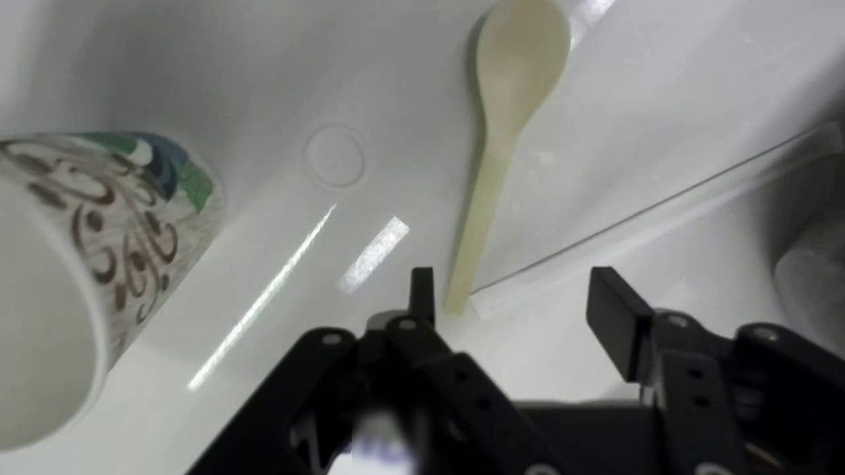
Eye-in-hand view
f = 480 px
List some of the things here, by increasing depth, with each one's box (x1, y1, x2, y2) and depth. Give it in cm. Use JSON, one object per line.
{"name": "patterned paper cup", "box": [0, 133, 223, 451], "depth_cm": 12.5}
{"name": "beige plastic spoon", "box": [444, 0, 570, 315], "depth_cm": 19.7}

